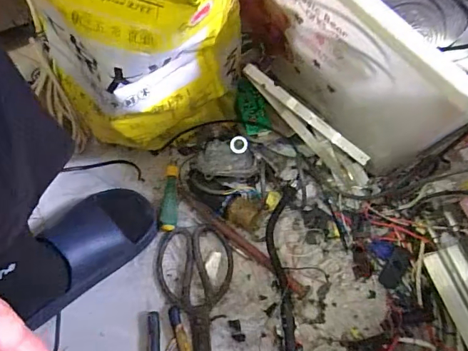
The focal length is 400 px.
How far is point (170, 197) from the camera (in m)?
0.606
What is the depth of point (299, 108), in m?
0.549
